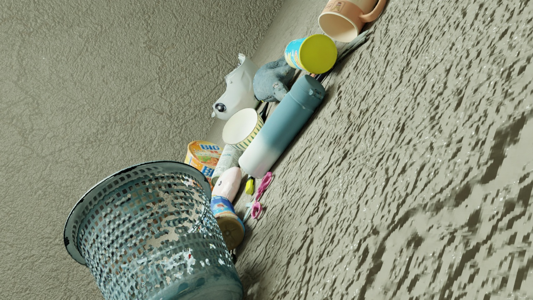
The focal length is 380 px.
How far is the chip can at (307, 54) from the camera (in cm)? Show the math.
Opposite edges: (284, 54), (337, 54)
True size across the line of sight ≈ 11.1 cm
Size in pixels = 337 - 284 = 53 px
Depth = focal length * true size / size in pixels = 380 * 11.1 / 53 = 79.6 cm
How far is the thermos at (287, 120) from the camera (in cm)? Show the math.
Opposite edges: (316, 80), (246, 173)
True size across the line of sight ≈ 22.5 cm
Size in pixels = sqrt((316 - 246)^2 + (173 - 80)^2) = 116 px
Depth = focal length * true size / size in pixels = 380 * 22.5 / 116 = 73.7 cm
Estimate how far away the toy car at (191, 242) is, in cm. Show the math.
Opposite edges: (192, 227), (189, 258)
True size across the line of sight ≈ 8.2 cm
Size in pixels = sqrt((192 - 189)^2 + (258 - 227)^2) = 31 px
Depth = focal length * true size / size in pixels = 380 * 8.2 / 31 = 100.5 cm
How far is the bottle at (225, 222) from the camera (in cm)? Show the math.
Opposite edges: (213, 195), (235, 247)
True size across the line of sight ≈ 11.3 cm
Size in pixels = sqrt((235 - 213)^2 + (247 - 195)^2) = 56 px
Depth = focal length * true size / size in pixels = 380 * 11.3 / 56 = 76.7 cm
